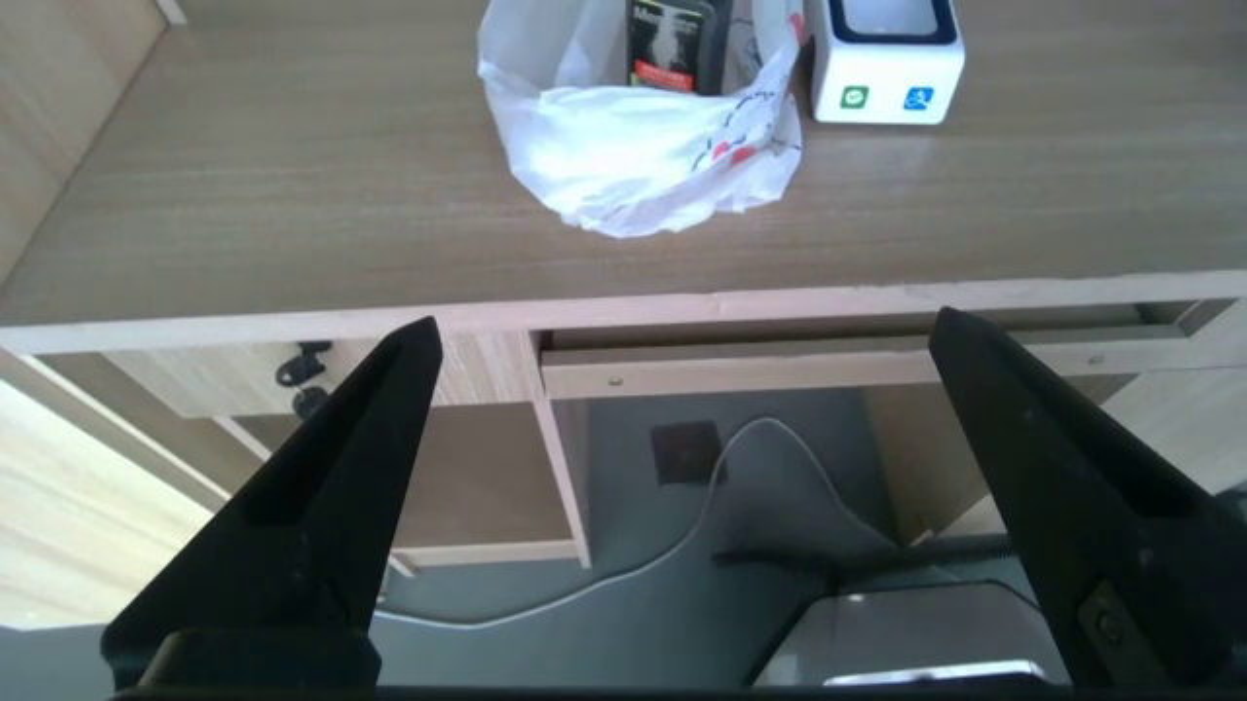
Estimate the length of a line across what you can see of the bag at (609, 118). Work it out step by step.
True size ≈ 19.8 cm
Opposite edges: (495, 118), (797, 118)
Apparent size = 797 − 495 = 302 px
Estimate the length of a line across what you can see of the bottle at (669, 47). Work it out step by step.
True size ≈ 6.3 cm
Opposite edges: (630, 47), (725, 47)
Apparent size = 725 − 630 = 95 px
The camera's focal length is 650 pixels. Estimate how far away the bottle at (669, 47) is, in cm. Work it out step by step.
Depth = focal length × true size / apparent size = 650 × 6.3 / 95 = 43.1 cm
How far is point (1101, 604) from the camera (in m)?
0.08
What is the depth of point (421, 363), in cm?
11.9
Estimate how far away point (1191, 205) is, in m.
0.43
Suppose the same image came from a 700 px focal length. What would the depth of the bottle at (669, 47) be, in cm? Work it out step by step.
Depth = focal length × true size / apparent size = 700 × 6.3 / 95 = 46.4 cm
